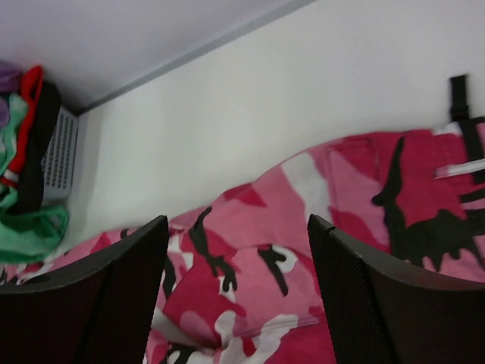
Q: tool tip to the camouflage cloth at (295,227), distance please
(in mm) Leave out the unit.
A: 209
